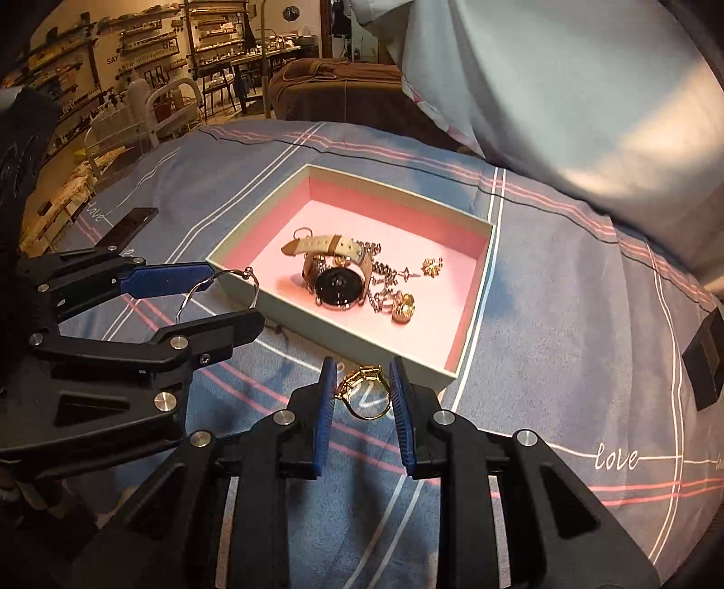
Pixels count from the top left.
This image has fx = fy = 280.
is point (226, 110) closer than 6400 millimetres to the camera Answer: Yes
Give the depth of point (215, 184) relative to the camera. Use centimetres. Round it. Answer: 35 centimetres
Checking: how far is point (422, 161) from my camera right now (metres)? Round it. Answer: 0.36 metres
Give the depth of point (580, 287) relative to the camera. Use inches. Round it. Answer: 9 inches
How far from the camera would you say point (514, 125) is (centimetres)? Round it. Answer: 33 centimetres
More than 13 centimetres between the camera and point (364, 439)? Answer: Yes
